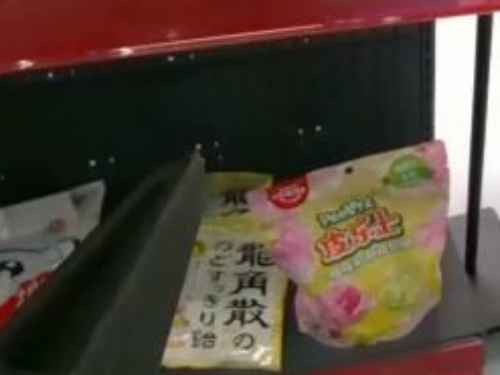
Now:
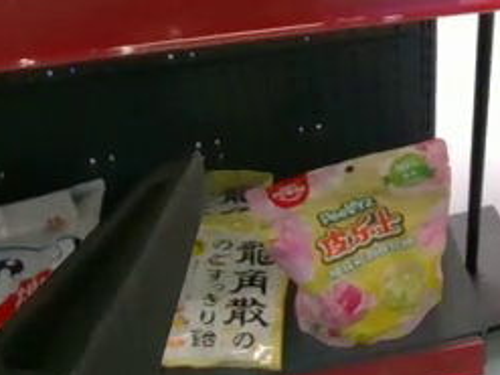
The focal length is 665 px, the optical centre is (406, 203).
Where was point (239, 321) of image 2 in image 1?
[239, 322]
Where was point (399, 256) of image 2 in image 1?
[399, 257]
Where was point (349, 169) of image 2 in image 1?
[348, 170]
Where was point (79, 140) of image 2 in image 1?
[80, 142]
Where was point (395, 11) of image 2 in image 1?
[394, 12]
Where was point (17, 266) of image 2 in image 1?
[17, 268]
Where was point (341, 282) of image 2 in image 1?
[340, 283]
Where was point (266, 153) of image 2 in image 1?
[265, 154]
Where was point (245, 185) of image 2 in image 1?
[245, 187]
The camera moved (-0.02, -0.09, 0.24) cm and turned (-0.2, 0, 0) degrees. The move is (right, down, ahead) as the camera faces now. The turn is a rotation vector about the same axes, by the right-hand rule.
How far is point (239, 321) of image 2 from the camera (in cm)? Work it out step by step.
Match in image 1: (239, 322)
Lens distortion: small
Without the rotation = (239, 322) rotated by (0.2, 0, 0) degrees = (239, 320)
Disparity in y = 320 - 321 = -1 px, too small to triangulate
Estimated depth ≈ 66.7 cm
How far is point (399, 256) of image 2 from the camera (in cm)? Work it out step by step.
Match in image 1: (399, 257)
Lens distortion: small
Without the rotation = (399, 257) rotated by (0.2, 0, 0) degrees = (399, 255)
Disparity in y = 255 - 256 = -1 px, too small to triangulate
Estimated depth ≈ 62.2 cm
